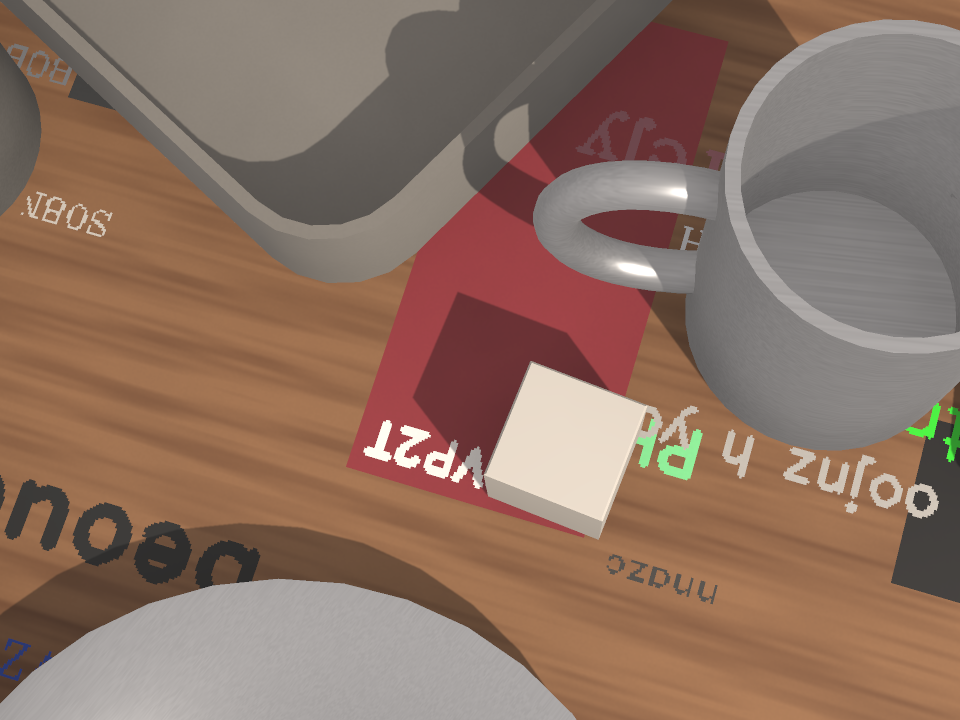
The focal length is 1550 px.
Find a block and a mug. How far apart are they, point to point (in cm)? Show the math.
Block: pixel (564, 449), depth ≈ 33.9 cm
Mug: pixel (822, 227), depth ≈ 37.4 cm
Gap in the image plane ≈ 8.2 cm
Depth gap = 37.4 - 33.9 = 3.5 cm
Distance = √(gap in the image plane² + depth gap²) = √(8.2² + 3.5²) = 8.9 cm
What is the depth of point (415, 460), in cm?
36.8
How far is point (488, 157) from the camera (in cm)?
37.2
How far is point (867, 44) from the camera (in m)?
0.301
